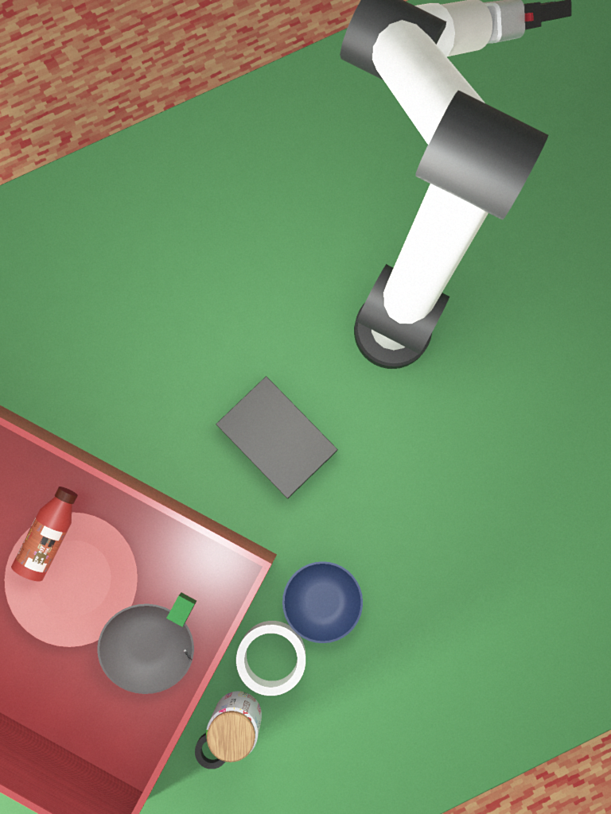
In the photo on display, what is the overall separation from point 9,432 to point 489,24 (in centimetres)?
88.3

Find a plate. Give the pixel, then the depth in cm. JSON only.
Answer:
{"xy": [75, 585], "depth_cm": 137.1}

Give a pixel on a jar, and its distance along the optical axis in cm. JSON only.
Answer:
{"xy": [234, 726], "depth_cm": 122.5}

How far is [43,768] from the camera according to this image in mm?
1246

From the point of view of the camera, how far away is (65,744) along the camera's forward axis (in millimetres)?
1351

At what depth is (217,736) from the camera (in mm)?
1224

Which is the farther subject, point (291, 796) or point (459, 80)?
point (291, 796)

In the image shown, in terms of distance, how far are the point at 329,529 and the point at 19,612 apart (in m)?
0.470

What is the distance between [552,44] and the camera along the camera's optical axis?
4.807ft

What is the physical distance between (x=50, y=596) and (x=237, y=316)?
502 mm

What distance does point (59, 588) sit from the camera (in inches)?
53.96

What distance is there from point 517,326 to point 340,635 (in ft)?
1.760

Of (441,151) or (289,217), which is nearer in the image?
(441,151)

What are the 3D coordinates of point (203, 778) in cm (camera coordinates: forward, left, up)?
(134.9, 14.9, -54.1)

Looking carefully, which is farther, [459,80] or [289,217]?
[289,217]

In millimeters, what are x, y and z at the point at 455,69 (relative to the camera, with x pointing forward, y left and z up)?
(977, -158, 356)

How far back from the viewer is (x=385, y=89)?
57.39 inches

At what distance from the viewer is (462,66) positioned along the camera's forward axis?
146.1 cm

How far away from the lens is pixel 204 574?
4.516 feet
